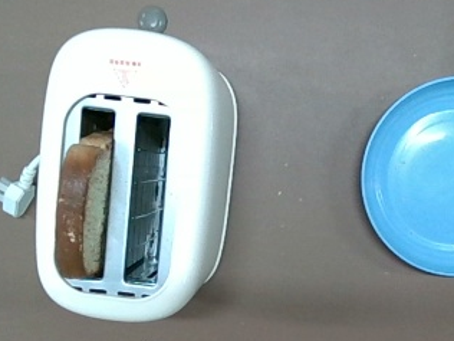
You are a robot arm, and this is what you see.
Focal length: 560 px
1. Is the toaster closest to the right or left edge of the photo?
left
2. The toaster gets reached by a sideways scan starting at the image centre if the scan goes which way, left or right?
left
